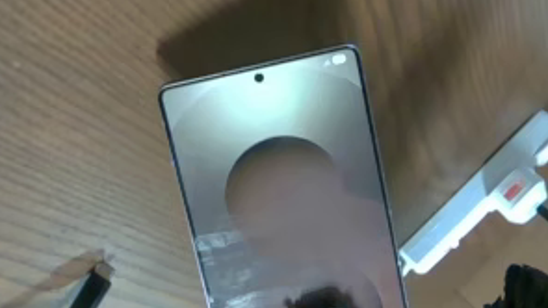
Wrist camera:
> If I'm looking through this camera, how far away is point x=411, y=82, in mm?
Approximately 396mm.
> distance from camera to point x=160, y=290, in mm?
Point x=160, y=290 sits about 373mm away.
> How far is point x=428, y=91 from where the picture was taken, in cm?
Roughly 42.3cm.
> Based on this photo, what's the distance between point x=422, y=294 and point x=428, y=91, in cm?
The distance is about 52.9cm.
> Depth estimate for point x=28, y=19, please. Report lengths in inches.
It's 7.3in away.
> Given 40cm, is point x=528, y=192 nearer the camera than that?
no
